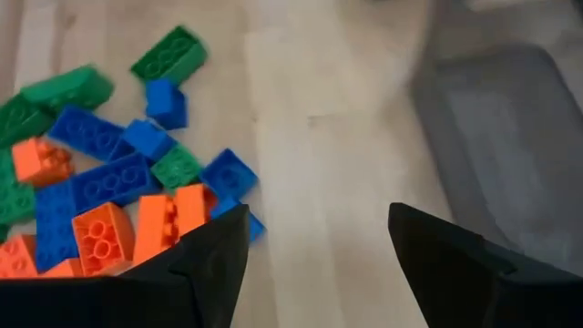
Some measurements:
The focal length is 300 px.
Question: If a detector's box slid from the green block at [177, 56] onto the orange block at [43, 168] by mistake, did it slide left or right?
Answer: left

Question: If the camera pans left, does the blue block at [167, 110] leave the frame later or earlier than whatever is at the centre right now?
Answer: later

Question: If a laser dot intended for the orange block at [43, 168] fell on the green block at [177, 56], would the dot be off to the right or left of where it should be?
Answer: right

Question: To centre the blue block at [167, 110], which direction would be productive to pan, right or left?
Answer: left

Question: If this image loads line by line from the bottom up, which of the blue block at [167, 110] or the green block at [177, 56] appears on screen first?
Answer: the blue block

